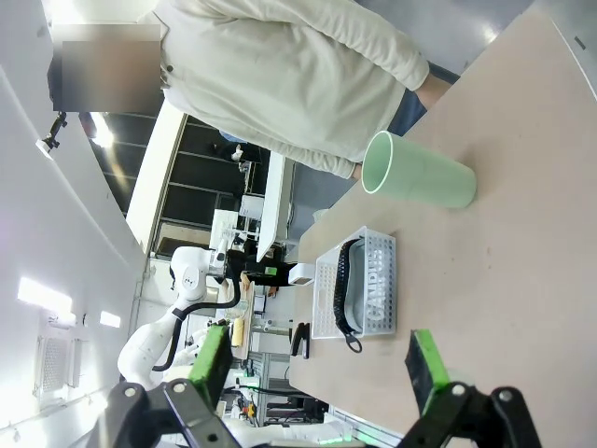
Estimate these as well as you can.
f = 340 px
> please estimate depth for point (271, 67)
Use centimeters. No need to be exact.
66
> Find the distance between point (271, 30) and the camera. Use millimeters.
620
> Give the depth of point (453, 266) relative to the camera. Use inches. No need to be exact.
19
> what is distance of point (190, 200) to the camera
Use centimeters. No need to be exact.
594
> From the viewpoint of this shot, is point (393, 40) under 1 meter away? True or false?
True
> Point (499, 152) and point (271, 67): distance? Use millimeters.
483
